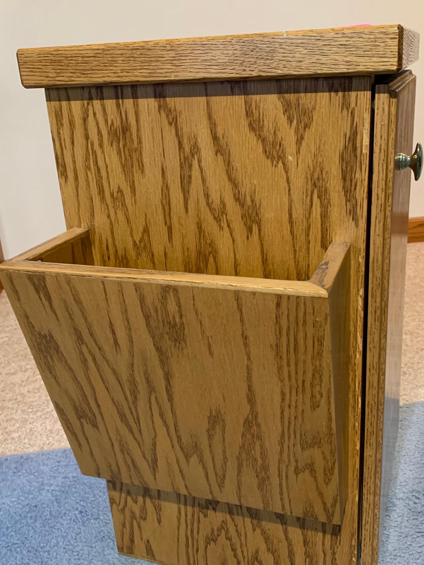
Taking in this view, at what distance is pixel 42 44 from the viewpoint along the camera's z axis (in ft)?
5.57

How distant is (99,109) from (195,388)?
31cm

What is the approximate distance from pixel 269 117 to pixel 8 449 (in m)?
0.85

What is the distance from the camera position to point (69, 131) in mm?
650

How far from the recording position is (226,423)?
0.61m

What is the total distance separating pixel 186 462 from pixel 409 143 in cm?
48

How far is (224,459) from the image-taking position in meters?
0.64

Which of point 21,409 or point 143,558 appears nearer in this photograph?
point 143,558

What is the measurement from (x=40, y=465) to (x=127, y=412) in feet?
1.61

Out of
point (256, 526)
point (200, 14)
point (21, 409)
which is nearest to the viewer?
point (256, 526)

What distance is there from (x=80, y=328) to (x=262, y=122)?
0.91 ft

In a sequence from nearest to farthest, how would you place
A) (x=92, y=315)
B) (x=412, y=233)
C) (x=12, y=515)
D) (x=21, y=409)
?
(x=92, y=315), (x=12, y=515), (x=21, y=409), (x=412, y=233)

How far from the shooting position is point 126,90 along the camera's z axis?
603 mm

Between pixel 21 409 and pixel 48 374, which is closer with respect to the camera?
pixel 48 374

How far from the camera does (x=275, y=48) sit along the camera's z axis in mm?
507

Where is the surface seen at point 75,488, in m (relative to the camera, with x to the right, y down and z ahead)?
(-0.23, 0.35, 0.98)

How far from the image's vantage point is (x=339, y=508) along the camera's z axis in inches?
24.5

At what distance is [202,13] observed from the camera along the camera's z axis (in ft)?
5.60

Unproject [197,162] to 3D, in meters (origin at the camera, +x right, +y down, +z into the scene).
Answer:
(-0.01, -0.13, 0.61)

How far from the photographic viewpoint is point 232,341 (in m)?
0.54

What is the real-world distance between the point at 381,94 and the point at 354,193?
9 cm

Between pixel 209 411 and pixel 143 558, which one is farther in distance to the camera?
pixel 143 558

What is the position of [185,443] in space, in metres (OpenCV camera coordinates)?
(-0.03, 0.18, 0.65)
